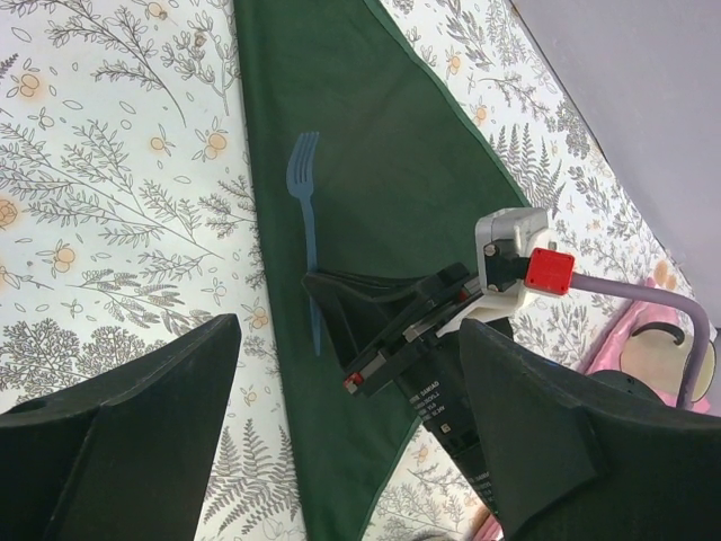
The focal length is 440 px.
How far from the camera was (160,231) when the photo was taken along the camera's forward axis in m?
0.32

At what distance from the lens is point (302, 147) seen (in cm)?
36.2

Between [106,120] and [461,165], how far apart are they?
31.5cm

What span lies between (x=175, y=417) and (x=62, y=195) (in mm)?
253

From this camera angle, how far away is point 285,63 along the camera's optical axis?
0.35 metres

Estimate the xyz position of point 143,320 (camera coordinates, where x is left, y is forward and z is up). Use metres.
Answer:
(0.152, 0.321, -0.034)

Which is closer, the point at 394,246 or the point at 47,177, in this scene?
the point at 47,177

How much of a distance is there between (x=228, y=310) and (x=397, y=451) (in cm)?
23.3

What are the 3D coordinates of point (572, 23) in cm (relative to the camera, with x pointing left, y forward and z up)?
(-22.9, 45.2, 26.0)

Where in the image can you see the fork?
[304,204]

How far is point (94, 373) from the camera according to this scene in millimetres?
309

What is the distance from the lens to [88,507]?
0.07 metres

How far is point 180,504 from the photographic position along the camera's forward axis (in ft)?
0.34

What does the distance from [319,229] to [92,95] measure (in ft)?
0.61

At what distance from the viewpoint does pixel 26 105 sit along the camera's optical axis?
0.27 meters

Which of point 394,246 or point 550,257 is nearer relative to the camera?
point 550,257

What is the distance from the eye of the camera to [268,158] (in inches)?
13.68

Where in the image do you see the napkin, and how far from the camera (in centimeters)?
(349,124), 38.0 centimeters

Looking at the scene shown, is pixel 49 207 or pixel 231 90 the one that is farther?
pixel 231 90
